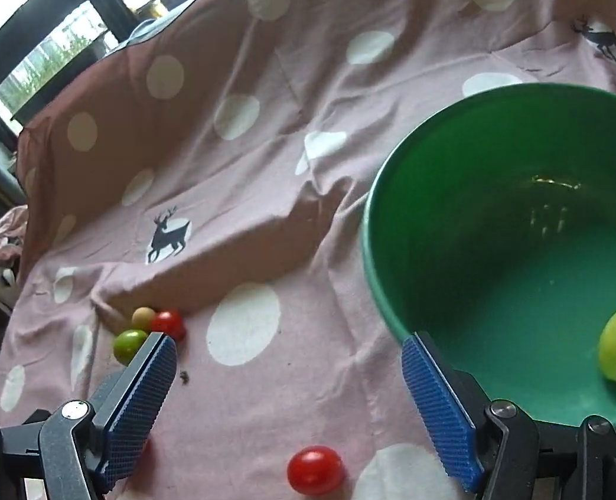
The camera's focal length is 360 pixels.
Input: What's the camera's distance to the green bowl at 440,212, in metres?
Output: 0.223
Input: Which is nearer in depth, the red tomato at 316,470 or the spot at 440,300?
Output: red tomato at 316,470
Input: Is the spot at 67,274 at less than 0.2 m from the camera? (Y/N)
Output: N
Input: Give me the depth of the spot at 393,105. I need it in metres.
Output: 0.360
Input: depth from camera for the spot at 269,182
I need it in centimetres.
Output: 37.0
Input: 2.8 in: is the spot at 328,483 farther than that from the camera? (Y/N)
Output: Y
